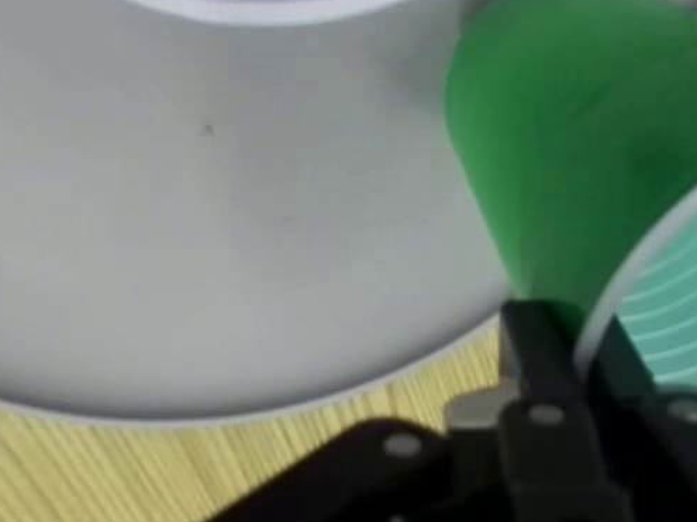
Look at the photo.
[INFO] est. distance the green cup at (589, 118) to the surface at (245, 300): 5.7 inches
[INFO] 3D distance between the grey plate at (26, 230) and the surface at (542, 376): 7.0 inches
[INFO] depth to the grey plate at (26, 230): 10.8 inches
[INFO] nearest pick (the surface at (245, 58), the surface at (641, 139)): The surface at (641, 139)
